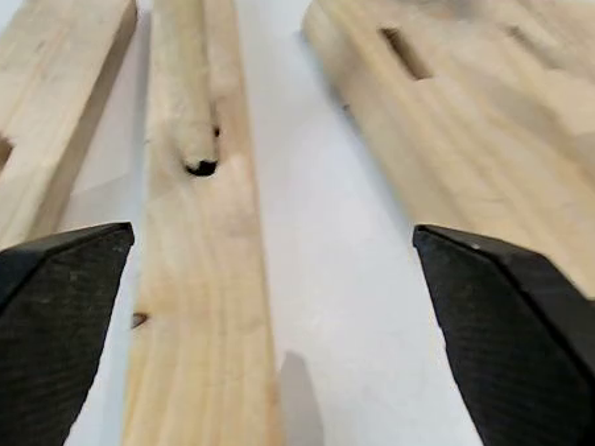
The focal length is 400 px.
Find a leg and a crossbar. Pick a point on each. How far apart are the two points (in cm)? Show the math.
Leg: pixel (201, 300), depth: about 10.8 cm
Crossbar: pixel (173, 9), depth: about 8.7 cm
Difference across the image: about 6.8 cm
Depth difference = 10.8 - 8.7 = 2.1 cm
Total distance = sqrt(difference across the image^2 + depth difference^2) = sqrt(6.8^2 + 2.1^2) = 7.1 cm
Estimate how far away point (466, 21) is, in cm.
21.1
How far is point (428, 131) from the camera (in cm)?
15.6
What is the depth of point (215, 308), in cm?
10.7
